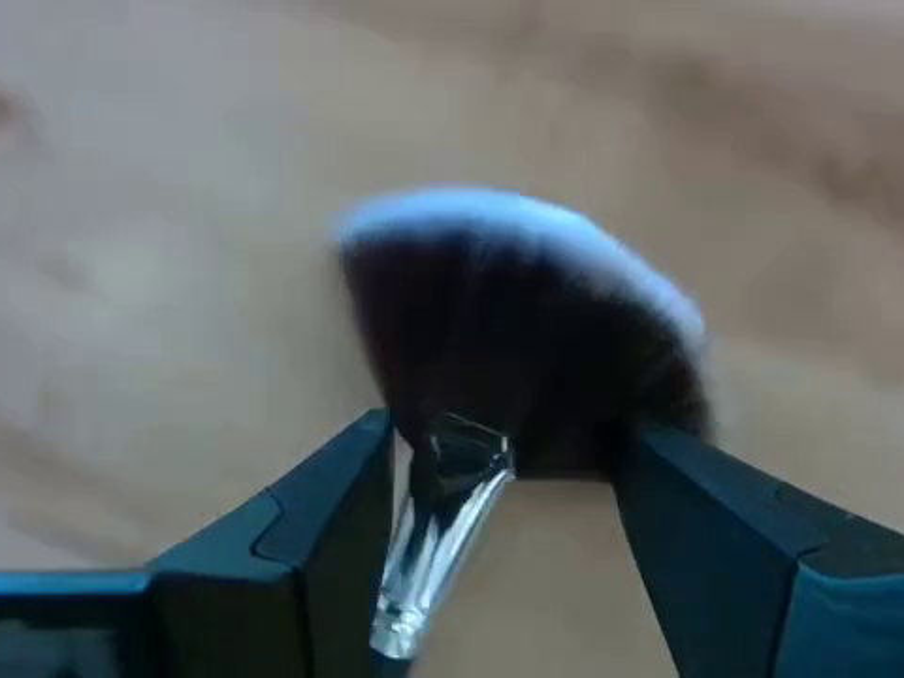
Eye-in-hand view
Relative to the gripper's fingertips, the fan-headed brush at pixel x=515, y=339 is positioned 0 mm left, 17 mm up and 5 mm forward.
